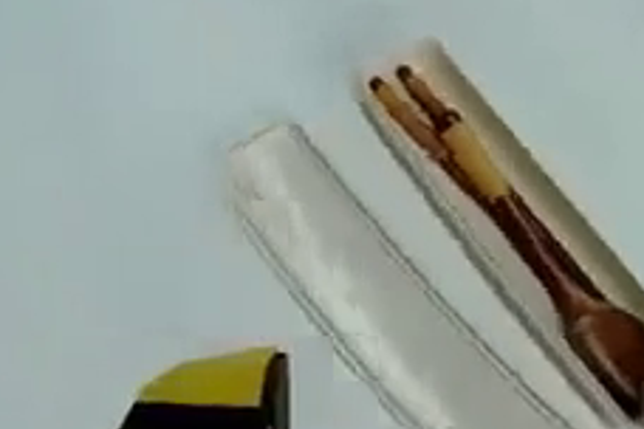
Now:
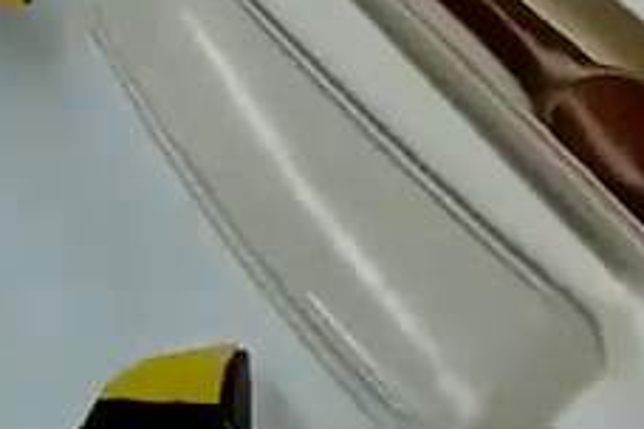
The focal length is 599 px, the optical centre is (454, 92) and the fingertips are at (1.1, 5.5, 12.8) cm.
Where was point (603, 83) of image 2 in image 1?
[608, 315]
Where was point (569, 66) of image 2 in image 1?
[588, 300]
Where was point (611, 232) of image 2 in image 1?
[602, 407]
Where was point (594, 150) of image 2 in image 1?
[598, 362]
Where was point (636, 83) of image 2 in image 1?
[629, 316]
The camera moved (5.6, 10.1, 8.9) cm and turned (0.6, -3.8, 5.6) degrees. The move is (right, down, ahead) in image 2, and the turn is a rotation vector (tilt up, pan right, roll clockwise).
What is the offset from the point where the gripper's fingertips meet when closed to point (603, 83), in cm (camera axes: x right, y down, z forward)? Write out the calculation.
Same point in image 1: (608, 315)
Lens distortion: too large to triangulate
Depth by eye ≈ 15.8 cm
Right of the camera = (x - centre x) × depth / focal length = (603 - 454) × 15.8 / 599 = 3.9 cm
Down from the camera = (y - centre y) × depth / focal length = (83 - 92) × 15.8 / 599 = -0.2 cm
Offset = (right, down, depth) - fingertips = (3.9, -0.2, 15.8) - (1.1, 5.5, 12.8) = (2.8, -5.7, 3.0) cm
Between the fingers? no
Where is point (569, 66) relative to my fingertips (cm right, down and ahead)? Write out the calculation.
Same point in image 1: (588, 300)
Lens distortion: too large to triangulate
Depth by eye ≈ 16.8 cm
Right of the camera = (x - centre x) × depth / focal length = (569 - 454) × 16.8 / 599 = 3.2 cm
Down from the camera = (y - centre y) × depth / focal length = (66 - 92) × 16.8 / 599 = -0.7 cm
Offset = (right, down, depth) - fingertips = (3.2, -0.7, 16.8) - (1.1, 5.5, 12.8) = (2.1, -6.2, 4.0) cm
Between the fingers? no
